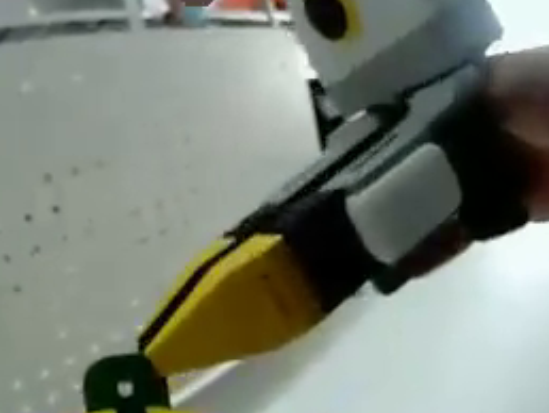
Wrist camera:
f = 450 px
Q1. Who's farther from the camera here, the point at (309, 150) or the green hook assembly at (122, 390)?
A1. point at (309, 150)

Q2. Do you think the point at (498, 326) or the point at (28, 348) is closer to the camera?
A2. point at (28, 348)

Q3. Which is farther from the spot the photo was taken from, the point at (284, 305) or the point at (41, 184)?
A3. point at (41, 184)

Q4. how far away is the point at (284, 305) from the green hook assembly at (122, 390)
Answer in cm. Just the number.
A4. 4.8

Q5. the depth at the point at (256, 184) in cm? Just the number.
A5. 52.4

